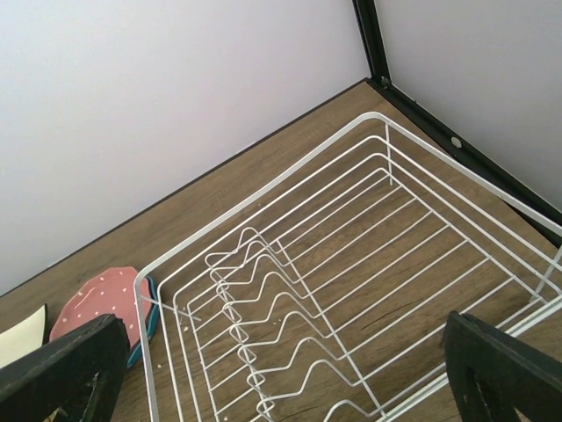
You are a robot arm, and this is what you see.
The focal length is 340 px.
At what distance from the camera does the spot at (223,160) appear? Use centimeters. 78.3 centimeters
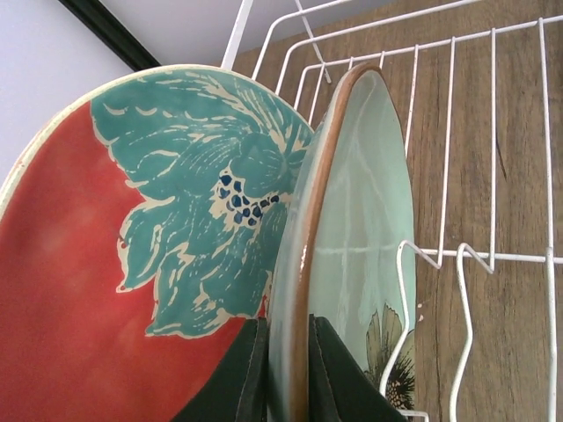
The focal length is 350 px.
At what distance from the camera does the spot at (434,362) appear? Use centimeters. 22.3 centimeters
